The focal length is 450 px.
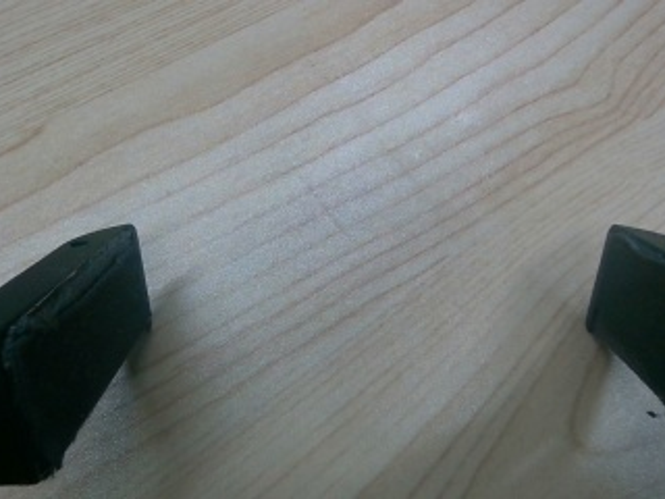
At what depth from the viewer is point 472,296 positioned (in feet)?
0.335

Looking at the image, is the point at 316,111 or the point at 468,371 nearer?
the point at 468,371

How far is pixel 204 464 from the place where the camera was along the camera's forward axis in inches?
3.55

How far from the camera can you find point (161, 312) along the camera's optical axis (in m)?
0.101

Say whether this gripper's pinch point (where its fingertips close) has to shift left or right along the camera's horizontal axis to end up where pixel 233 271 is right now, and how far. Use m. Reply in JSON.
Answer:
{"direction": "left", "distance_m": 0.033}

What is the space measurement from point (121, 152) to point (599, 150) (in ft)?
0.401

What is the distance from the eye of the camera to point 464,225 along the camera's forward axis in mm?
108

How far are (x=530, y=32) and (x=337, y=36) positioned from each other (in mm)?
56

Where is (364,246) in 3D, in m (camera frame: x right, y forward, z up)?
(0.008, 0.106, 0.001)

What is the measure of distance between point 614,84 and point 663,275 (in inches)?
3.01

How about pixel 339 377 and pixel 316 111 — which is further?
pixel 316 111

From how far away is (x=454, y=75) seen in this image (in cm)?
12.3

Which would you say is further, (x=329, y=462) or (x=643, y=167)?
(x=643, y=167)

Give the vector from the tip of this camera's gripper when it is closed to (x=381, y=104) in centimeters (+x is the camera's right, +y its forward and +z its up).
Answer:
(0.3, 0.6, 4.6)

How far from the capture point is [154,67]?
0.124 meters

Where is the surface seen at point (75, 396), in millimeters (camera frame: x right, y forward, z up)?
(-37, 64, -21)

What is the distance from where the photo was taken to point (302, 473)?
3.54 inches

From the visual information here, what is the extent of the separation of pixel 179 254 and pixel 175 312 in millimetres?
14

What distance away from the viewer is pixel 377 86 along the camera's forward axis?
4.79 inches

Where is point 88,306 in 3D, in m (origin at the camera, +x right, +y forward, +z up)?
(-0.037, 0.067, -0.009)

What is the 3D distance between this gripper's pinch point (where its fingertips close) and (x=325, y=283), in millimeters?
16

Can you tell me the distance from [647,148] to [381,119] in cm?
6.9

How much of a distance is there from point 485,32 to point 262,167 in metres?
0.076

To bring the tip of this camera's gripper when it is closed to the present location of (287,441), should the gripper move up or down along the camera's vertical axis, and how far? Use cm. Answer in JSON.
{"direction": "down", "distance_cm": 3.2}

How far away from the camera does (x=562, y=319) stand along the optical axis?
10.1cm
